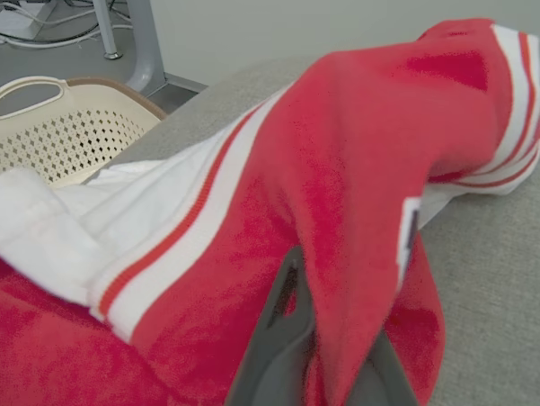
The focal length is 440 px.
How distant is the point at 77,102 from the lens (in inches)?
29.92

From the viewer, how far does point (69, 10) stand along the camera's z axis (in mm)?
1316

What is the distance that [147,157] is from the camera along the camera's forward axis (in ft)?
0.836

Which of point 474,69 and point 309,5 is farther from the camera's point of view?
point 309,5

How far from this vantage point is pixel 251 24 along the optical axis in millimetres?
728

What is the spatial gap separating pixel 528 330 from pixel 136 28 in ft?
2.747

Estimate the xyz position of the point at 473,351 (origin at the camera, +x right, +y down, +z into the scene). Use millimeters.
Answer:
(71, 52, 144)

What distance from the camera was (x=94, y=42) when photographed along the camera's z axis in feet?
3.908

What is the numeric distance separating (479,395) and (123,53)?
1163mm

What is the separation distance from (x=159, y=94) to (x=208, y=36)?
226 millimetres

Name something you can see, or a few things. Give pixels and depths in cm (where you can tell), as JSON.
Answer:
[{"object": "basket", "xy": [51, 131], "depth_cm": 75.6}, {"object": "garment", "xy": [258, 244]}]

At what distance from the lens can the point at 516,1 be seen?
0.511 metres

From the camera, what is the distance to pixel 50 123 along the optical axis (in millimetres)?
752

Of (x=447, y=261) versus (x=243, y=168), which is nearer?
(x=243, y=168)

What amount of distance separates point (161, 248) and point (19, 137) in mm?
699

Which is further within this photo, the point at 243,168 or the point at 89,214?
the point at 89,214

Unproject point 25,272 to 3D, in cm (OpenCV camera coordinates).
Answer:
(-6.9, 2.0, 13.3)

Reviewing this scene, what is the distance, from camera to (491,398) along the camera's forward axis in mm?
131
